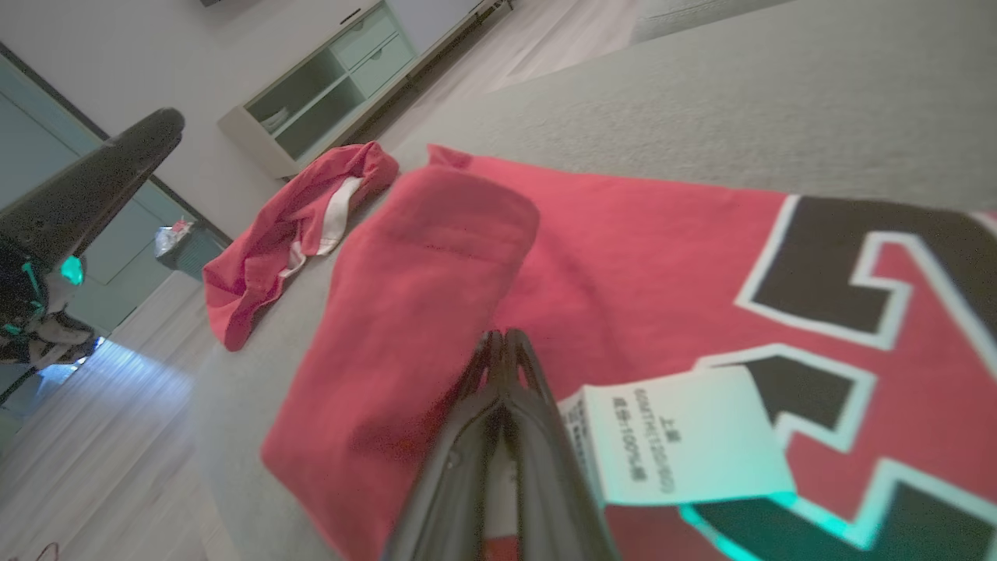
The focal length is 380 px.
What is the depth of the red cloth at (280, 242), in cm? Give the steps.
Physical size ~ 22.5 cm
Edges: (209, 321), (372, 142)
Size in the image = sqrt((372 - 209)**2 + (321 - 142)**2) = 242 px
Distance from the camera = focal length * physical size / size in the image = 380 * 22.5 / 242 = 35.3 cm
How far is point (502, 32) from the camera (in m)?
2.345
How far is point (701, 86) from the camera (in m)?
0.205
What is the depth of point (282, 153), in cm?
180.2
